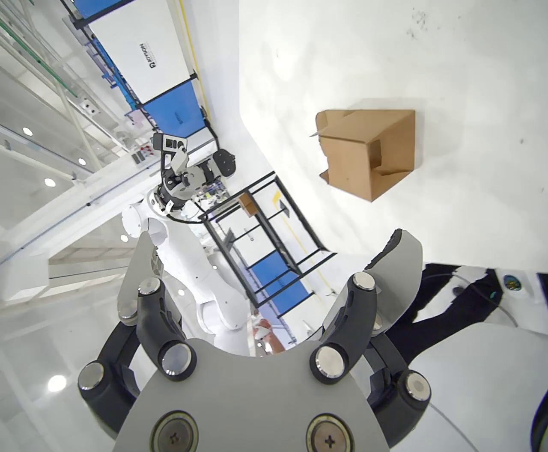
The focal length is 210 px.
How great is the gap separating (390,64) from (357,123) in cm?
7.1

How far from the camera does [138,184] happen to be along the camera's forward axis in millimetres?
3736

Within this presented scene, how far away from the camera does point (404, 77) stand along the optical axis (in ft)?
0.696

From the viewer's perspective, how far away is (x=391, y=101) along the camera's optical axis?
243 mm

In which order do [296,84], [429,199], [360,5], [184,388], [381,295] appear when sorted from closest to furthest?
[184,388] < [381,295] < [360,5] < [429,199] < [296,84]

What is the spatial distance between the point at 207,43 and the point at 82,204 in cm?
321.4

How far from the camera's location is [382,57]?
220 millimetres

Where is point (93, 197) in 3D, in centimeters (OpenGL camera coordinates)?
(-289.2, 40.8, -354.9)

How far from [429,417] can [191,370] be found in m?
0.372

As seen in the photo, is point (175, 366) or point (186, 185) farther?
point (186, 185)

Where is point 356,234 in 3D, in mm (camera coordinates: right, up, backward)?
(250, -37, -524)

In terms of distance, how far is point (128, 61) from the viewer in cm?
246.5

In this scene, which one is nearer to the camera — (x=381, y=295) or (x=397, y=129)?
(x=381, y=295)

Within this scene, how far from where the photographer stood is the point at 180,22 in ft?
7.891

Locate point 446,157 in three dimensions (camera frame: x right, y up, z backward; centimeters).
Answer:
(21.8, 7.4, -22.1)

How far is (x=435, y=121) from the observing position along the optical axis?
8.27 inches

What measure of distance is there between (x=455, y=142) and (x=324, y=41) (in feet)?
0.729

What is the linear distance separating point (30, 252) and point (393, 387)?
481.1 centimetres

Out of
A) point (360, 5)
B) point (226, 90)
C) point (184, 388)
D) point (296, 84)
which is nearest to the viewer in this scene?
point (184, 388)

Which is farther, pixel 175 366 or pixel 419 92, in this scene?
pixel 419 92

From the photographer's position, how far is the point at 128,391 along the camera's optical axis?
0.065m

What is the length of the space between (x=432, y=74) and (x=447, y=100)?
0.098 feet

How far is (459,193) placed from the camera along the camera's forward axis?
23.0cm
